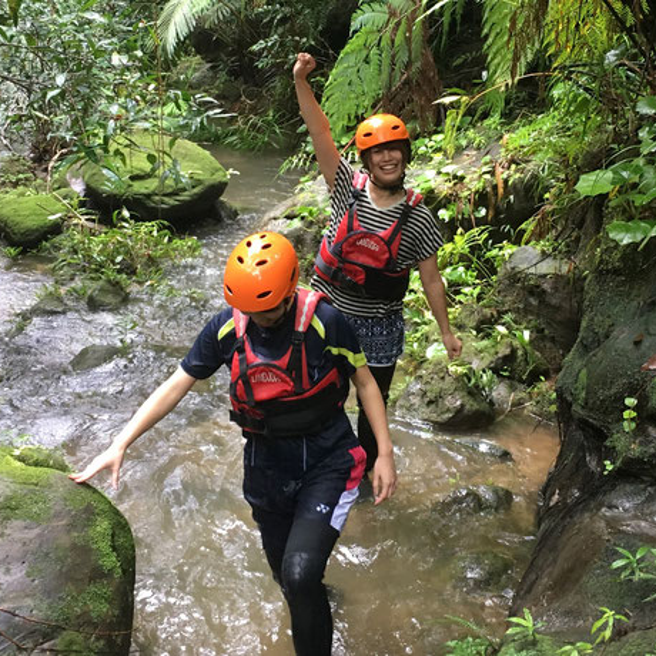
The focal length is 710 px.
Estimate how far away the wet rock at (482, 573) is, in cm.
343.8
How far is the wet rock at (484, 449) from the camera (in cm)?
455.1
